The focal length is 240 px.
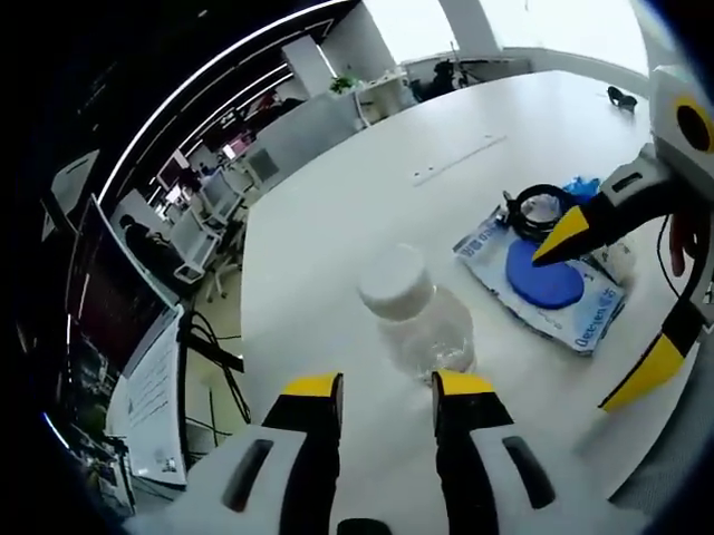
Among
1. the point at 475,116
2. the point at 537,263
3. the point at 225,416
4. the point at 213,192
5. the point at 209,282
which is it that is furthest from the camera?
the point at 209,282

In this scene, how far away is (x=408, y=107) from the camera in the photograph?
2081 millimetres

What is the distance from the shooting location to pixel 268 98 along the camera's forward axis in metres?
3.97

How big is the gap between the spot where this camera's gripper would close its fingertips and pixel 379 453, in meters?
0.15

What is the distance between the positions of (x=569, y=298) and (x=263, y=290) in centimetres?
51.0

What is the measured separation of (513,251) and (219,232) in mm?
2710

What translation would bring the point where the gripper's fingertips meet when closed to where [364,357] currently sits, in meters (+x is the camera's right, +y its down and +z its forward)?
(-0.017, 0.049, 0.148)

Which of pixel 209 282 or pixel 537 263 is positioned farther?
pixel 209 282

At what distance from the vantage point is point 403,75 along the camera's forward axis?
7.049 ft

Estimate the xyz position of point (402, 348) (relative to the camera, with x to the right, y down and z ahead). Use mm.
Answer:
(11, 37, 114)

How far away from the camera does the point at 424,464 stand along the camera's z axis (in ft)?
0.56

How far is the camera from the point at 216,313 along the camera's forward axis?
192.7 cm

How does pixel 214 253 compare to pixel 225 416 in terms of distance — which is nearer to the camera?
pixel 225 416

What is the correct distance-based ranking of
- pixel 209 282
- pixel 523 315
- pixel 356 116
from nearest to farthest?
1. pixel 523 315
2. pixel 356 116
3. pixel 209 282

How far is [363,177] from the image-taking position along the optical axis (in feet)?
1.83

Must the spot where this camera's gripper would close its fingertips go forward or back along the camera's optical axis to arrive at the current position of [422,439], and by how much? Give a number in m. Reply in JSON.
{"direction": "forward", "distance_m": 0.065}

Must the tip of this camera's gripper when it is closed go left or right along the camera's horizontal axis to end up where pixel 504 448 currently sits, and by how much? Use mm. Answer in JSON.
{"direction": "right", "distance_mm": 37}

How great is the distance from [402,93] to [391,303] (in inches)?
107.62

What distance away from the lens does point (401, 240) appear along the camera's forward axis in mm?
367

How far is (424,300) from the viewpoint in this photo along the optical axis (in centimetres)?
9.8

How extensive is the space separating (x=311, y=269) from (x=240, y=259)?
229.5 centimetres

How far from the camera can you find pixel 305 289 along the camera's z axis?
0.39 m

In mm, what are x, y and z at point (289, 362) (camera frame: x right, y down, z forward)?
(-132, 128, 310)

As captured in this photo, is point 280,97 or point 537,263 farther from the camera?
point 280,97

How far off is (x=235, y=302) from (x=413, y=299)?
2.25m

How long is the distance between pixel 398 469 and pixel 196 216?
262.8 centimetres

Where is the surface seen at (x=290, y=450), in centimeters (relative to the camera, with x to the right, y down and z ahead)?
(-2.6, 5.0, 5.0)
